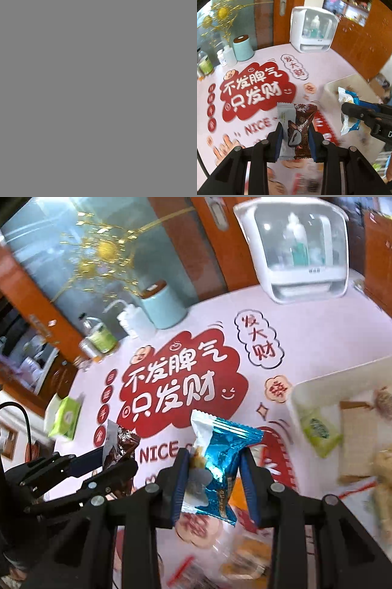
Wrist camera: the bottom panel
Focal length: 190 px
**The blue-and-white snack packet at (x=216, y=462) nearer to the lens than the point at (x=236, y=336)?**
yes

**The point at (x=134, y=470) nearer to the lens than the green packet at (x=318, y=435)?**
yes

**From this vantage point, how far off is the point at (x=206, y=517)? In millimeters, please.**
about 235 mm

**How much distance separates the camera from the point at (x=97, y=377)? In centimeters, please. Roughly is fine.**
about 59 cm

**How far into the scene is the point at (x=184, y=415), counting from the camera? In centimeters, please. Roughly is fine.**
about 35 cm

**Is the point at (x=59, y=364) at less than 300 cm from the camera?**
yes

